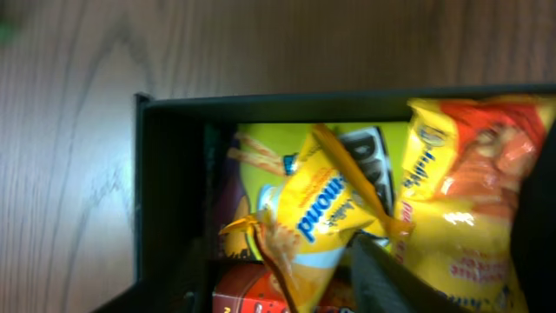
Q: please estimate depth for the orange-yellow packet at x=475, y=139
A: roughly 4.2 inches
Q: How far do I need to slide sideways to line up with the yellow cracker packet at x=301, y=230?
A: 0.4 inches to the right
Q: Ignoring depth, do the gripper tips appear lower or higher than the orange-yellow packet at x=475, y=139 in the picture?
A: lower
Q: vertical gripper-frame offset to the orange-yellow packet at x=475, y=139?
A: 1.3 inches up
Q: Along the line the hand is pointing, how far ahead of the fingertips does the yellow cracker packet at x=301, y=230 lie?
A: roughly 0.8 inches
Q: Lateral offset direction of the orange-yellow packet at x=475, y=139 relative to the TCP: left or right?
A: right
